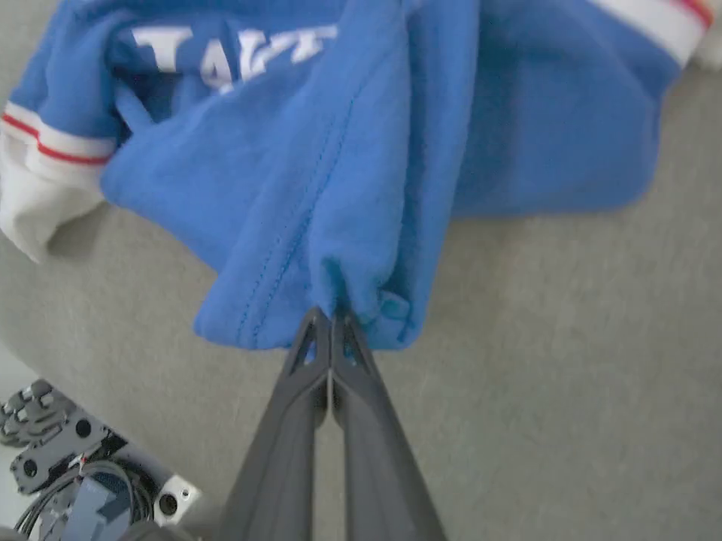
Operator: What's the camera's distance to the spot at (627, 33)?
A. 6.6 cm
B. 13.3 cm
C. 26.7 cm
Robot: B
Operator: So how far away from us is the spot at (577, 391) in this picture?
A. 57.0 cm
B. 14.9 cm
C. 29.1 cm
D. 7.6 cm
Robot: B
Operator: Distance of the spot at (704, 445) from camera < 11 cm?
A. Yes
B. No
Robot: B
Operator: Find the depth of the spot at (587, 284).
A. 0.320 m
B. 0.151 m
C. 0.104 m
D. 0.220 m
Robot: B
